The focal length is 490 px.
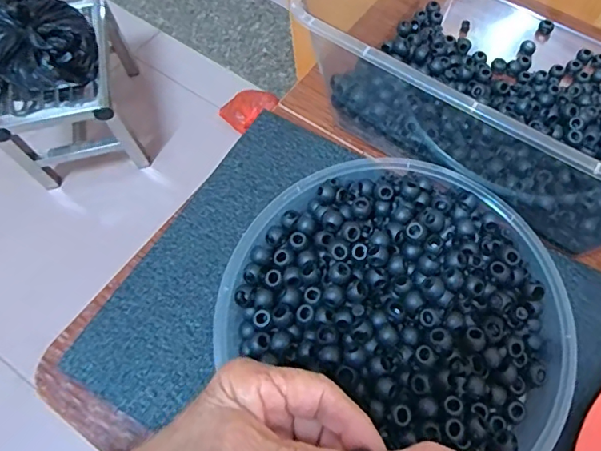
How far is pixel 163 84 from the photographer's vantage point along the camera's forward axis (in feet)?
3.677

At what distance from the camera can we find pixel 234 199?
418 mm

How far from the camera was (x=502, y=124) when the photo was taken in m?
0.278

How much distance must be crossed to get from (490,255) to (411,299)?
7.4 cm

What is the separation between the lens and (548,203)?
34.1 cm

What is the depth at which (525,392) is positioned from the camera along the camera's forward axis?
336 mm

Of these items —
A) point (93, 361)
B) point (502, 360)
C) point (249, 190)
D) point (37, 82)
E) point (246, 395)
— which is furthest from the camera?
point (37, 82)

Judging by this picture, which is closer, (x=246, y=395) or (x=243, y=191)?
(x=246, y=395)

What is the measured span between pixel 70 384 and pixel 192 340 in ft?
0.284

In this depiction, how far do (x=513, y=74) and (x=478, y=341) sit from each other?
0.275 meters

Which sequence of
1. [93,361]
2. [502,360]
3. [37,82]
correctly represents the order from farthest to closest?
[37,82], [93,361], [502,360]

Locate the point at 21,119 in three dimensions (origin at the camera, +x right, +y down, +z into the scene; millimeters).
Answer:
(-472, -187, 887)

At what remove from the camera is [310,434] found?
272 millimetres

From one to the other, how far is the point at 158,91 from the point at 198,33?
215 millimetres

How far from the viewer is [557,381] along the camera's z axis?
318 millimetres

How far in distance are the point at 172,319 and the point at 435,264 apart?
19.3 centimetres

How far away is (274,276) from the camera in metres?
0.362

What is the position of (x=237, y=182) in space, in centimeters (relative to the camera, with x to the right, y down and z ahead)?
(-5.2, -3.9, 42.3)

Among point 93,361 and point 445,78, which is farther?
point 445,78

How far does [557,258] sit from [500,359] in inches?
4.20

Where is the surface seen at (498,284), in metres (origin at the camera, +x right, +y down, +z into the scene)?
(0.144, 0.042, 0.347)

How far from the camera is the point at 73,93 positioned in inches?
35.74

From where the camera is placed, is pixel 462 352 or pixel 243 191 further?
pixel 243 191
